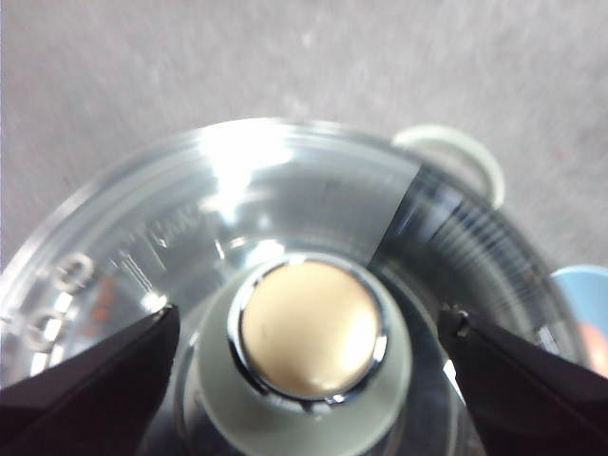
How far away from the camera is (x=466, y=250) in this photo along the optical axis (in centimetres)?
21.5

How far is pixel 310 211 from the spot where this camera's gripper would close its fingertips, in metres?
0.11

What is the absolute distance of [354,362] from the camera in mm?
120

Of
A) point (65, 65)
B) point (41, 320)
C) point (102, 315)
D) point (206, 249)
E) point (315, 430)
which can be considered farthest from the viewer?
point (65, 65)

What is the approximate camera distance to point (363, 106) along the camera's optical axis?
411mm

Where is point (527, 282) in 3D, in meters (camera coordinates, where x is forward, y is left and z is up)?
(0.198, -0.099, -0.025)

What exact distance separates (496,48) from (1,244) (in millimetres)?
491

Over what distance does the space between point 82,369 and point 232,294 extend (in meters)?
0.06

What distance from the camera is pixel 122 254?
0.20 meters

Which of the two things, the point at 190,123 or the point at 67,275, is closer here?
the point at 67,275

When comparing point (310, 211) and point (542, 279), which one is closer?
point (542, 279)

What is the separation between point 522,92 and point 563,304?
12.10 inches

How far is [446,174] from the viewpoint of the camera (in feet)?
0.70

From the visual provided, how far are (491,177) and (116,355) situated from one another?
0.673 ft

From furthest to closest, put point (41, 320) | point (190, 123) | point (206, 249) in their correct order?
1. point (190, 123)
2. point (206, 249)
3. point (41, 320)

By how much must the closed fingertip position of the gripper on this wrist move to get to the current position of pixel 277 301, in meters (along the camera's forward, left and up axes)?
(-0.006, 0.010, 0.005)

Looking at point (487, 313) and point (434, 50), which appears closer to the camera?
point (487, 313)

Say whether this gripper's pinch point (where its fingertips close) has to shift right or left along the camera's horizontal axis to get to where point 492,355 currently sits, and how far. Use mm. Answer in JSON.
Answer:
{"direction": "right", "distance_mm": 43}

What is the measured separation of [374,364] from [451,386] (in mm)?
144

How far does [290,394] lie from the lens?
116mm

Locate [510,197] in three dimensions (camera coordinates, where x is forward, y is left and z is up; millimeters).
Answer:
(373, -172, 27)

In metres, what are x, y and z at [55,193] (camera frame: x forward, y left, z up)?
(0.358, 0.211, 0.029)

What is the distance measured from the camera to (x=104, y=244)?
0.19 meters

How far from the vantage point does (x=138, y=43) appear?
436mm

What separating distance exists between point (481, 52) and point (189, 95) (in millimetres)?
298

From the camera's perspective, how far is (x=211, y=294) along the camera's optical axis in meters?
0.25

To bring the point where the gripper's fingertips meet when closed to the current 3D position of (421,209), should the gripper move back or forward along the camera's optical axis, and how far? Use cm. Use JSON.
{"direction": "forward", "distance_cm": 8.9}
